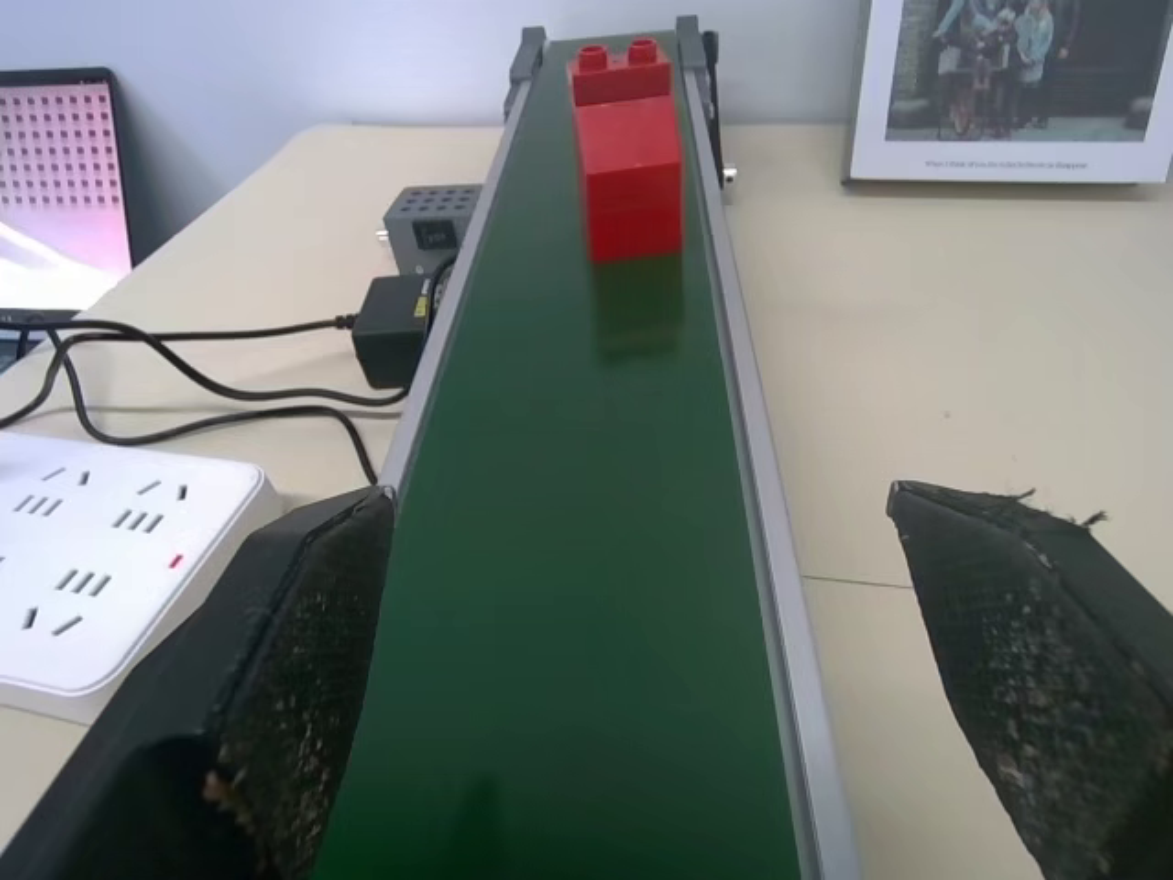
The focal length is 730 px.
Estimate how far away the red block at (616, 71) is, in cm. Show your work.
Physical span ≈ 3.3 cm
Opposite edges: (570, 77), (670, 65)
Span in pixels = sqrt((670 - 570)^2 + (77 - 65)^2) = 101 px
Distance from the camera = focal length * physical span / span in pixels = 730 * 3.3 / 101 = 23.9 cm
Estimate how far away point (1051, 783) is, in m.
0.07
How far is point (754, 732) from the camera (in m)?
0.13
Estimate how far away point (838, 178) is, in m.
0.46
